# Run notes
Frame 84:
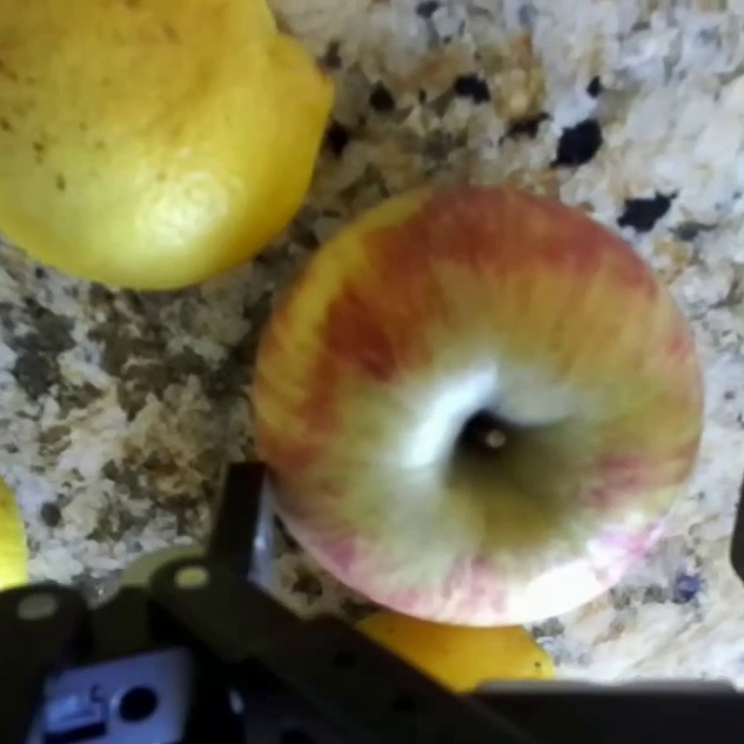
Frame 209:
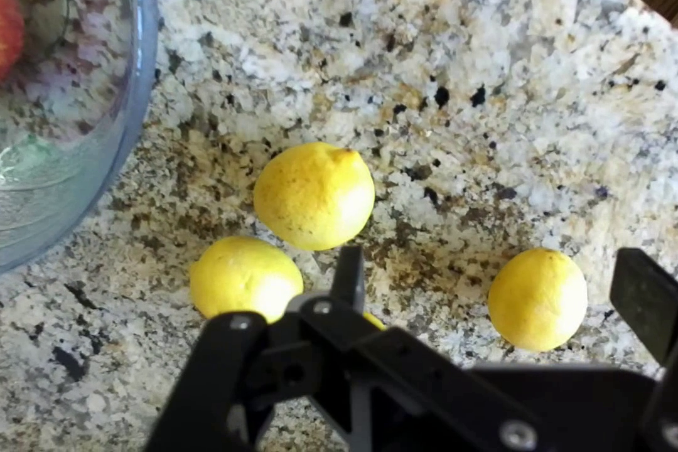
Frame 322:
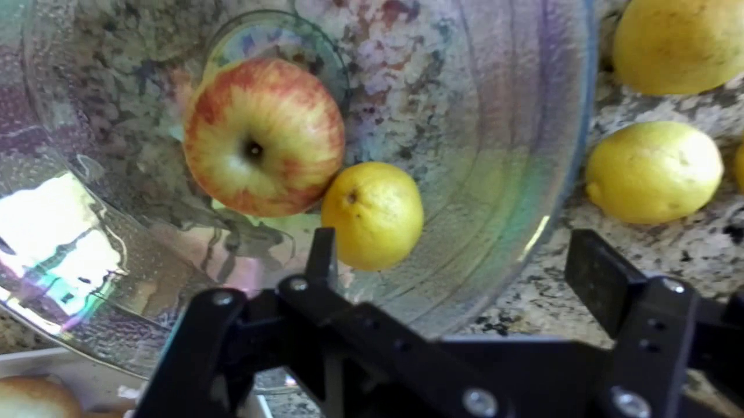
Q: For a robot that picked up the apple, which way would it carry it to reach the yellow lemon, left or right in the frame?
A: right
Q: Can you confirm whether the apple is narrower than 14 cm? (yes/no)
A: yes
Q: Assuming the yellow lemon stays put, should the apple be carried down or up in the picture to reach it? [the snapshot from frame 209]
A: down
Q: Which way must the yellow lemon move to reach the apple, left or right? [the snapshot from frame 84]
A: right
